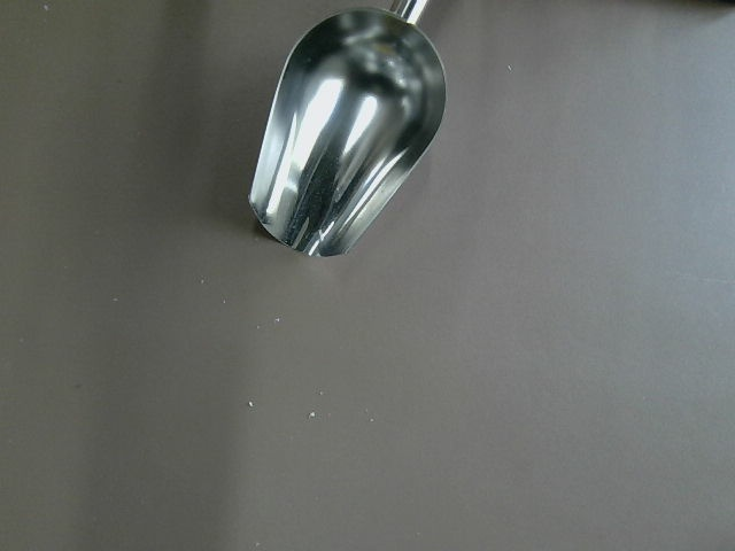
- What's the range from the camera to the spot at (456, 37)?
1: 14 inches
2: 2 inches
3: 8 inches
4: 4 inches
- 1
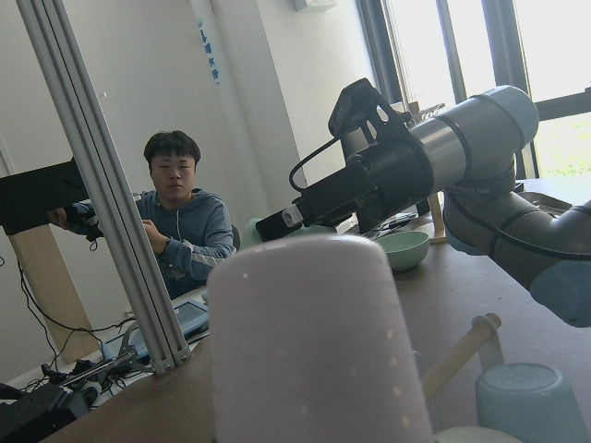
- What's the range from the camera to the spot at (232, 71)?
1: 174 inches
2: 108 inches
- 2
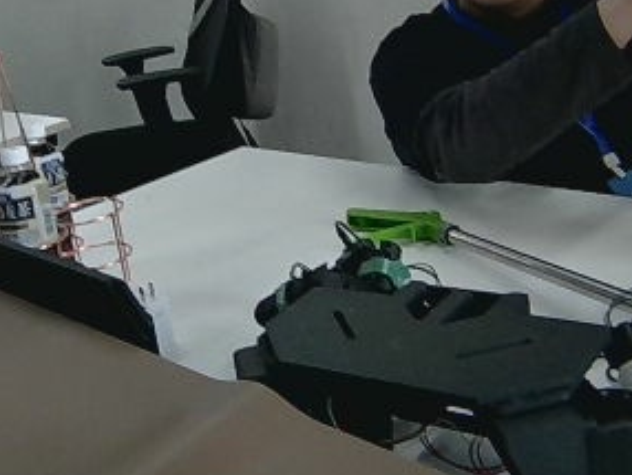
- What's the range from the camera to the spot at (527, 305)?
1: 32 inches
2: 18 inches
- 1
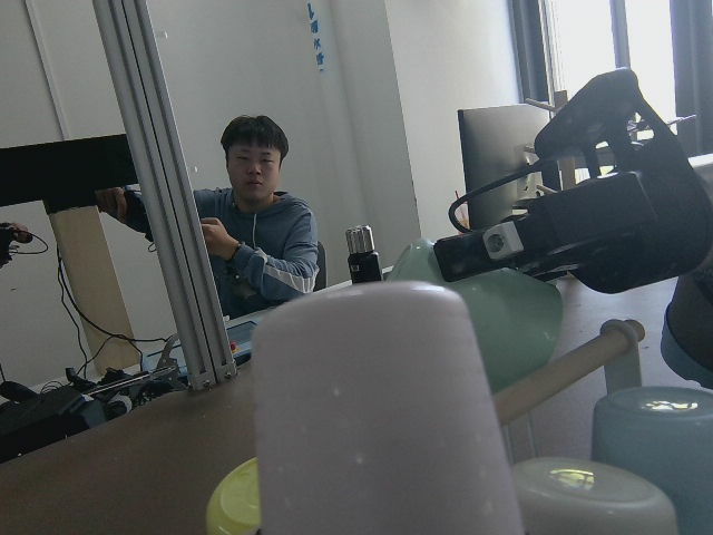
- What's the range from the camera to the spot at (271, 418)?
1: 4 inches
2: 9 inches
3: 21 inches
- 1
